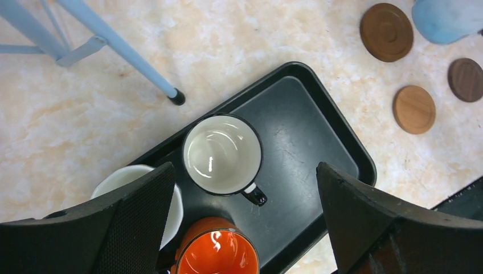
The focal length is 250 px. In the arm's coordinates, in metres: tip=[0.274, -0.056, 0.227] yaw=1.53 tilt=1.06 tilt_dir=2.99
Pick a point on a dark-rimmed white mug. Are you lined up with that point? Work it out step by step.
Dark-rimmed white mug: at (210, 156)
Where the gripper would land if lowered straight down: (215, 175)
Error right in the image ≈ -0.009 m
Error up in the image ≈ 0.026 m
Image right, in the arm's axes = (cos(yaw), sin(yaw)) = (cos(1.53), sin(1.53)) = (0.041, 0.999)
Image up, in the arm's axes = (-sin(yaw), cos(yaw)) = (-0.999, 0.041)
Move = error right × image right + error up × image up = -0.009 × (0.041, 0.999) + 0.026 × (-0.999, 0.041) = (-0.026, -0.008) m
New position = tip + move = (0.274, -0.056) + (-0.026, -0.008) = (0.248, -0.064) m
Distance to move = √((-0.026)² + (-0.008)²) = 0.027 m
Lined up (within 0.02 m)? 0.027 ≥ 0.02, so no
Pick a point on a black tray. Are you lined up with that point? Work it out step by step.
Black tray: at (286, 105)
Where the gripper would land if lowered straight down: (215, 175)
Error right in the image ≈ 0.109 m
Error up in the image ≈ 0.112 m
Image right, in the arm's axes = (cos(yaw), sin(yaw)) = (cos(1.53), sin(1.53)) = (0.041, 0.999)
Image up, in the arm's axes = (-sin(yaw), cos(yaw)) = (-0.999, 0.041)
Move = error right × image right + error up × image up = 0.109 × (0.041, 0.999) + 0.112 × (-0.999, 0.041) = (-0.107, 0.113) m
New position = tip + move = (0.274, -0.056) + (-0.107, 0.113) = (0.167, 0.057) m
Distance to move = √((-0.107)² + 0.113²) = 0.156 m
Lined up (within 0.02 m)? 0.156 ≥ 0.02, so no
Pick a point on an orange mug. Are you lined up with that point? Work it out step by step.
Orange mug: at (217, 250)
Where the gripper would land if lowered straight down: (215, 175)
Error right in the image ≈ 0.004 m
Error up in the image ≈ -0.101 m
Image right, in the arm's axes = (cos(yaw), sin(yaw)) = (cos(1.53), sin(1.53)) = (0.041, 0.999)
Image up, in the arm's axes = (-sin(yaw), cos(yaw)) = (-0.999, 0.041)
Move = error right × image right + error up × image up = 0.004 × (0.041, 0.999) + (-0.101) × (-0.999, 0.041) = (0.101, 0.000) m
New position = tip + move = (0.274, -0.056) + (0.101, 0.000) = (0.375, -0.056) m
Distance to move = √(0.101² + 0.000²) = 0.101 m
Lined up (within 0.02 m)? 0.101 ≥ 0.02, so no
